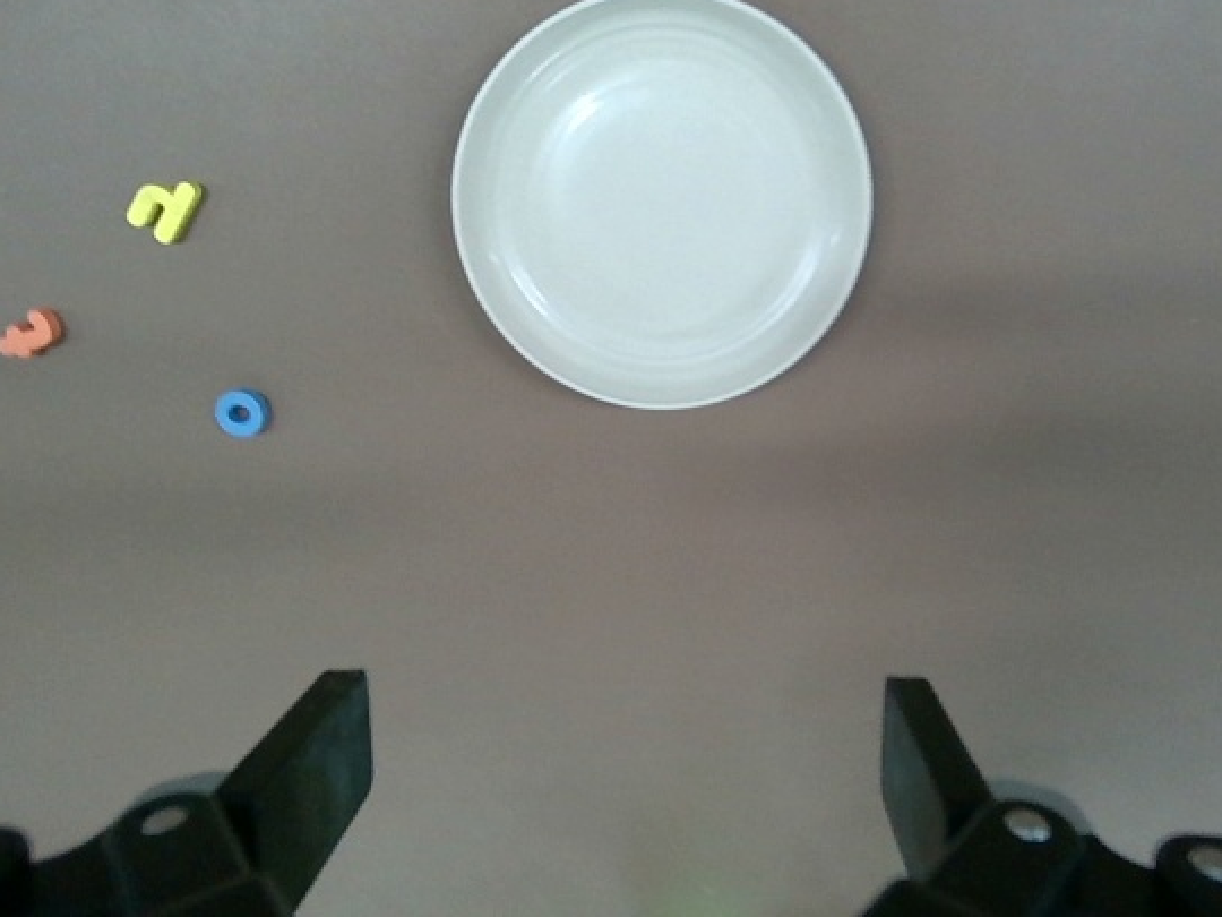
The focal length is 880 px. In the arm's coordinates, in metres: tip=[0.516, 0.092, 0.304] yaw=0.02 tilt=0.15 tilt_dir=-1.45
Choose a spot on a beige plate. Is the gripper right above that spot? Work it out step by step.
Beige plate: at (664, 198)
Where the gripper would land: (655, 343)
Offset right in the picture ≈ 0.006 m
Offset up in the picture ≈ 0.074 m
Picture right, in the arm's axes = (cos(yaw), sin(yaw)) = (cos(0.02), sin(0.02)) = (1.000, 0.020)
Picture up, in the arm's axes = (-sin(yaw), cos(yaw)) = (-0.020, 1.000)
Move = offset right × picture right + offset up × picture up = 0.006 × (1.000, 0.020) + 0.074 × (-0.020, 1.000) = (0.005, 0.074) m
Target = tip + move = (0.516, 0.092) + (0.005, 0.074) = (0.521, 0.166) m
Length of the move = √(0.005² + 0.074²) = 0.074 m
Lined up (within 0.02 m)? 0.074 ≥ 0.02, so no
